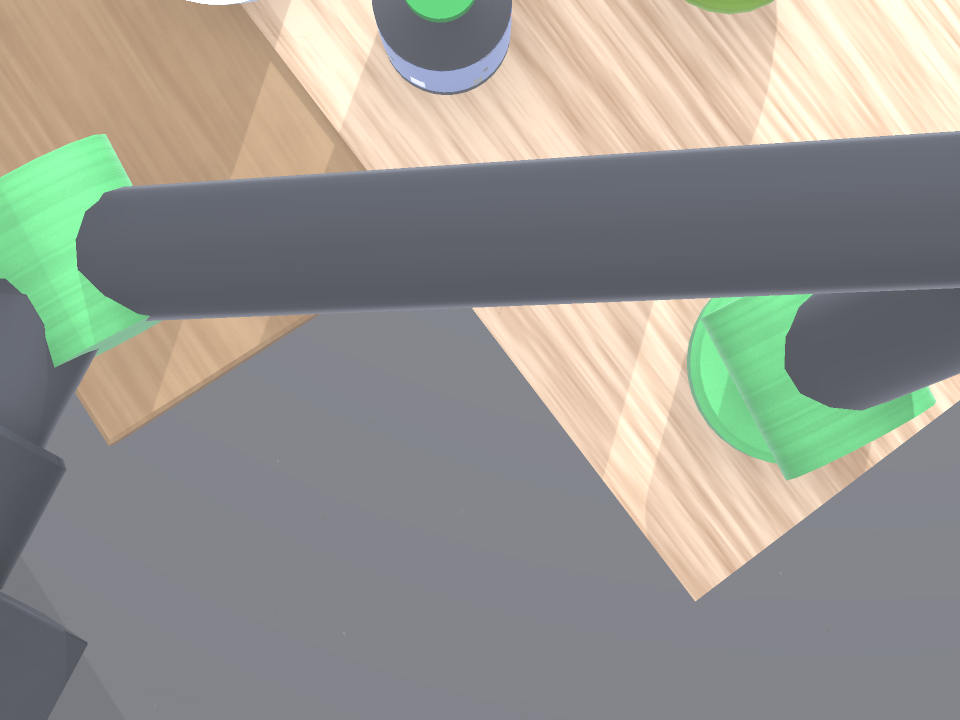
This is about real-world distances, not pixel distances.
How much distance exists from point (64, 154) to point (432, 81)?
199 millimetres

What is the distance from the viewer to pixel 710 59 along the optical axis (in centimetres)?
144.1

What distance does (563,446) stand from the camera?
2.315m

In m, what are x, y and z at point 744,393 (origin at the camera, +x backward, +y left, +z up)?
(-1.291, -0.103, -0.013)

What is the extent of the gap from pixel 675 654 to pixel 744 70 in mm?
933

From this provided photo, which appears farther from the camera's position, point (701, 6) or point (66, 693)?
point (66, 693)

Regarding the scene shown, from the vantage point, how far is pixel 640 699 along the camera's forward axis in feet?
7.587

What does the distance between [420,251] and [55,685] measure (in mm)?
237

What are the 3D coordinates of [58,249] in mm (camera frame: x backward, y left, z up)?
(-1238, 158, 41)

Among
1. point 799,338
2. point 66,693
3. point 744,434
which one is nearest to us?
point 799,338

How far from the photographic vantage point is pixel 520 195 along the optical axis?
3.747ft

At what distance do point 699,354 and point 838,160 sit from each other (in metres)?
0.328

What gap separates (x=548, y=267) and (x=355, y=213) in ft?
0.263

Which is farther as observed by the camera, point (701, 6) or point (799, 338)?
point (701, 6)

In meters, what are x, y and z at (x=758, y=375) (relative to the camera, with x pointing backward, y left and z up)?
(-1.276, -0.107, -0.006)

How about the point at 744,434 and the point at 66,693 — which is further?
the point at 66,693

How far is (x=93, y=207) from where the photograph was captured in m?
1.242

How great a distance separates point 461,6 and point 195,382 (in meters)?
0.260

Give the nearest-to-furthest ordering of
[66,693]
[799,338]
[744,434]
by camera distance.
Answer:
[799,338], [744,434], [66,693]

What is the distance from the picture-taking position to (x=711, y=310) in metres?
1.407

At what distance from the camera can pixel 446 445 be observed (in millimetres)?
2315

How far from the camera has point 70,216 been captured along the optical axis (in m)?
1.239

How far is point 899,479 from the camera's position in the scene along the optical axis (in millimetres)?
2313
